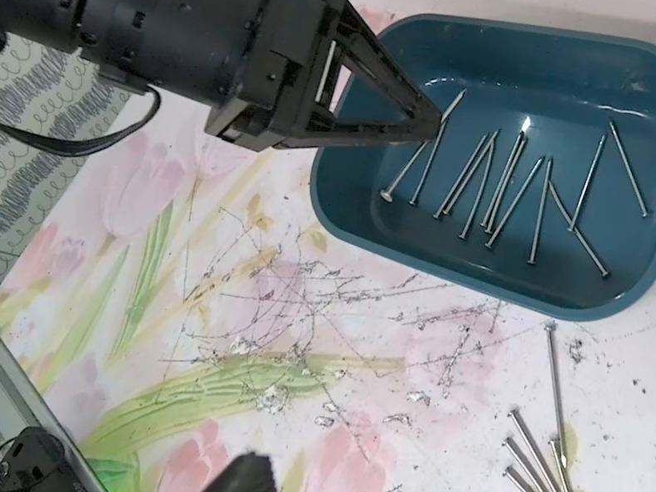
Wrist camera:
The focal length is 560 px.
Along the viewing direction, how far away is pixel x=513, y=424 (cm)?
34.7 cm.
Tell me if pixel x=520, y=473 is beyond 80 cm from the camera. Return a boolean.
false
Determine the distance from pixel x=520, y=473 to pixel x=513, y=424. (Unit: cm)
It comes to 2.5 cm.
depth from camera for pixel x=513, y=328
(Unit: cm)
I'd say 36.4 cm.
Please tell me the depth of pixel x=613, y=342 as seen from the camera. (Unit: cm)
That's 32.4 cm.
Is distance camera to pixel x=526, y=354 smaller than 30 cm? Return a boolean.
false
